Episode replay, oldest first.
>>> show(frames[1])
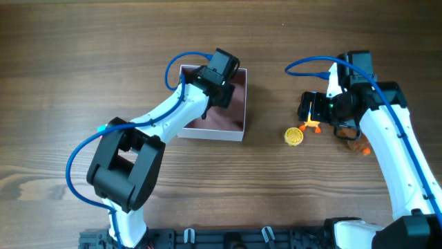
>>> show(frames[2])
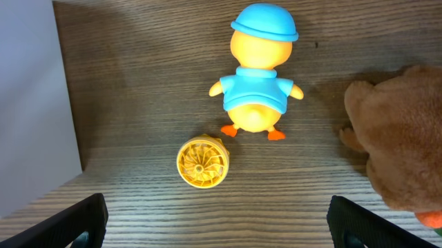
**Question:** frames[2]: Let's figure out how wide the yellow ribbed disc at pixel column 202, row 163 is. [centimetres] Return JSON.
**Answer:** {"result_cm": 5.2}

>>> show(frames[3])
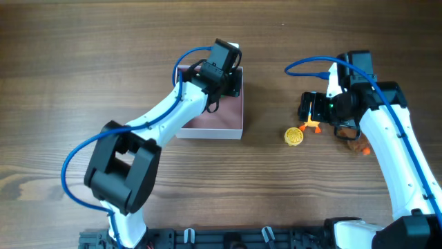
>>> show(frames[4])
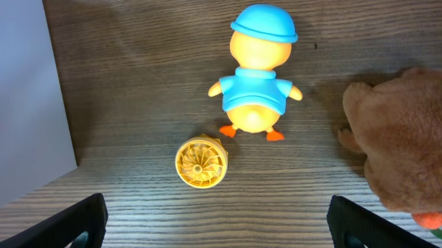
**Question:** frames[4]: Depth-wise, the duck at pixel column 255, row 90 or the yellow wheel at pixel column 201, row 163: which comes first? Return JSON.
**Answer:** {"result": "duck"}

